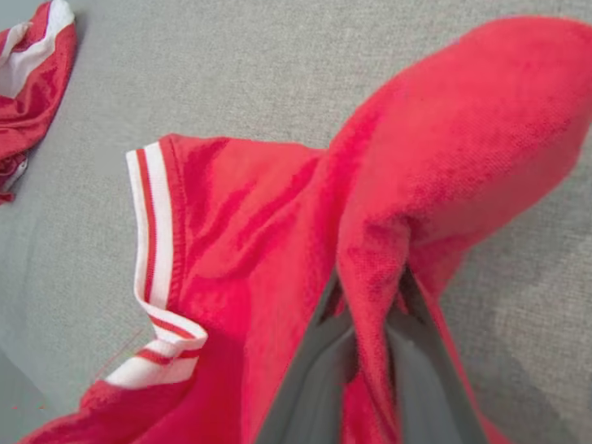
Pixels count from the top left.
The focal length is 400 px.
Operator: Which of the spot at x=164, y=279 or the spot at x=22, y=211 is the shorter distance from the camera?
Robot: the spot at x=164, y=279
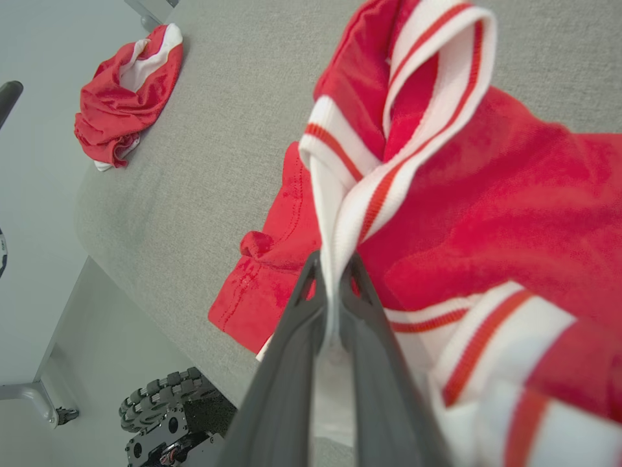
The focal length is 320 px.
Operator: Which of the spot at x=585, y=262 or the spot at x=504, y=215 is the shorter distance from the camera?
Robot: the spot at x=585, y=262
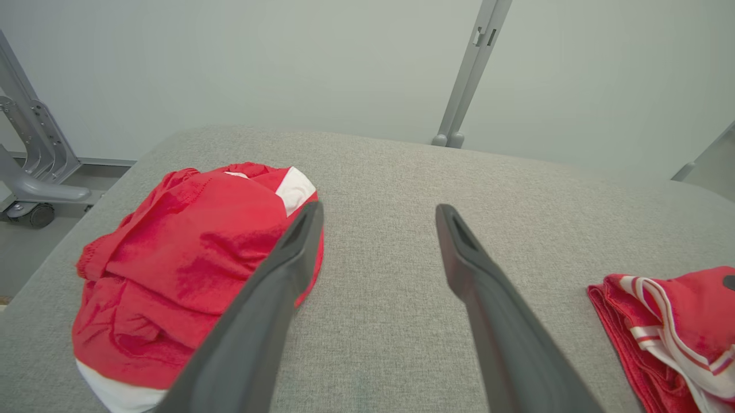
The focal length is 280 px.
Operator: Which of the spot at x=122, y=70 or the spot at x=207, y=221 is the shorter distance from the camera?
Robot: the spot at x=207, y=221
